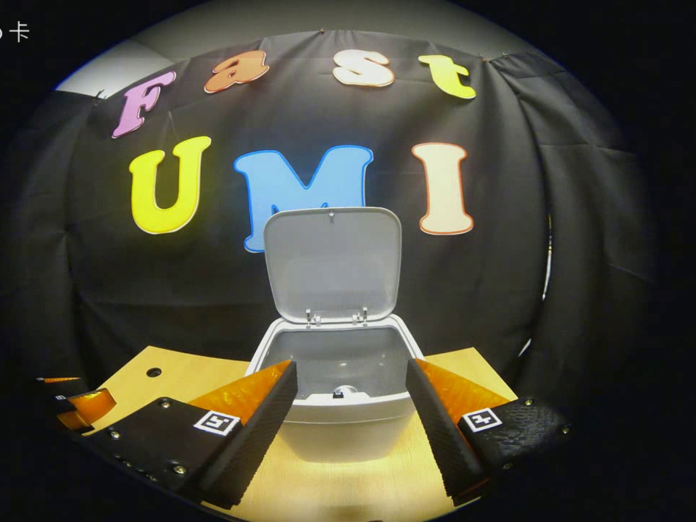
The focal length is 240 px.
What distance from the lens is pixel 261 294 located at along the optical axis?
0.587m

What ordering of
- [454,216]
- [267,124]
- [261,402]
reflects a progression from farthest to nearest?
[454,216] → [267,124] → [261,402]

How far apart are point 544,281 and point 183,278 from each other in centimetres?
117.8

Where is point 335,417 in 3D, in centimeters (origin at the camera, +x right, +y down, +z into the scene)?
(-1.5, 18.2, 18.6)

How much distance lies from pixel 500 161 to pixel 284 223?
69.4 cm

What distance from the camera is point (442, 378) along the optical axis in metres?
0.109

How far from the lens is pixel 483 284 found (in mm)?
636

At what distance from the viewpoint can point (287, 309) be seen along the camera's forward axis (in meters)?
0.341

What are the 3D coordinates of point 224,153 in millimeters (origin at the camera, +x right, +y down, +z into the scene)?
(-332, -327, 491)

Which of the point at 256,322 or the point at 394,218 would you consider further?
the point at 256,322

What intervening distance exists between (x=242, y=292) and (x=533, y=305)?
3.166ft

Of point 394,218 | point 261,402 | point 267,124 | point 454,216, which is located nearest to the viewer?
point 261,402

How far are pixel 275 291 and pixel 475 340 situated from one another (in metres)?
0.699

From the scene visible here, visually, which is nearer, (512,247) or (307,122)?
(307,122)

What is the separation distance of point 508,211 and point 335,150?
21.86 inches

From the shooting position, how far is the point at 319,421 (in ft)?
0.619

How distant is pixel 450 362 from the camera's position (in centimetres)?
59.2

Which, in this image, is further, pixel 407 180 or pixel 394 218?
pixel 407 180

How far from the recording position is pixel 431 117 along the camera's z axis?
1.725ft

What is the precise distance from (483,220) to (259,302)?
697 millimetres

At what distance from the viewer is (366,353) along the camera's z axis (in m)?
0.373

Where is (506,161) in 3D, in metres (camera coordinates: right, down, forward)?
(0.506, -0.371, 0.550)

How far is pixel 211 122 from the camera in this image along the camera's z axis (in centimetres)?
45.4
